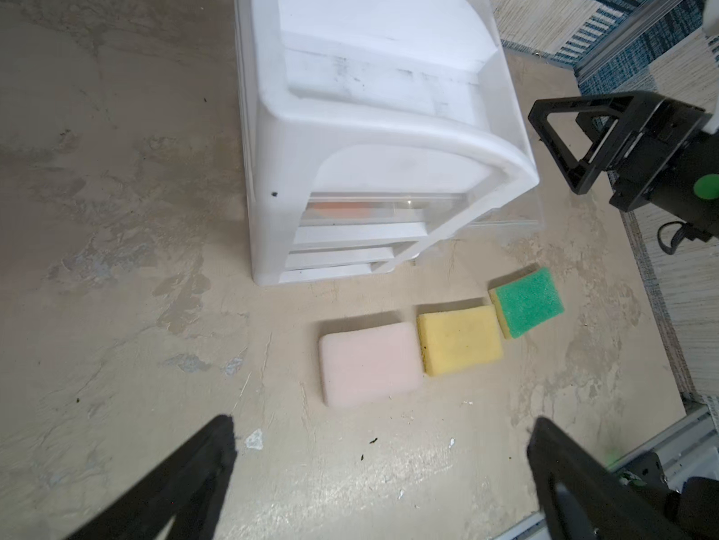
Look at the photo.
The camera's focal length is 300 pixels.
Can you see if the yellow sponge near (461, 336) is left of the fingertips?
A: Yes B: No
B

What forward advance puts the fingertips level with the yellow sponge near (461, 336)?
A: 24.2 centimeters B: 35.1 centimeters
A

Approach-axis distance from fingertips to the pale pink sponge near (371, 361), please.
A: 11.5 centimeters B: 20.2 centimeters C: 62.1 centimeters D: 35.4 centimeters
B

